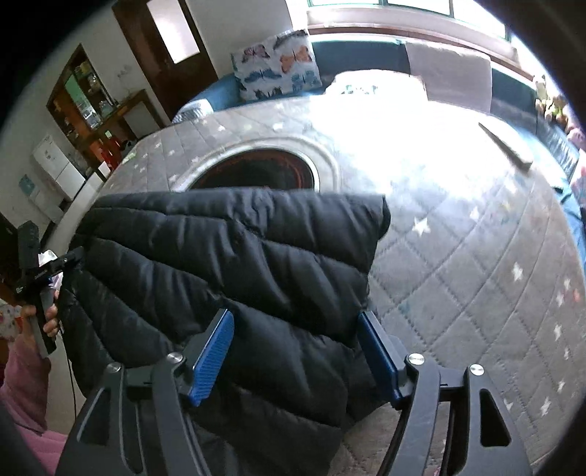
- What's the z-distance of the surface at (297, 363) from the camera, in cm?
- About 11.1 cm
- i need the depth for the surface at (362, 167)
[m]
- About 0.285 m
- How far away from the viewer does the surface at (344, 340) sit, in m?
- About 0.120 m
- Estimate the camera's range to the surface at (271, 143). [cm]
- About 36.0 cm
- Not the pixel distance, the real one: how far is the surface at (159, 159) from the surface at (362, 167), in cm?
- About 47.1 cm
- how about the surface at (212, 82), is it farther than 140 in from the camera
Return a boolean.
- False
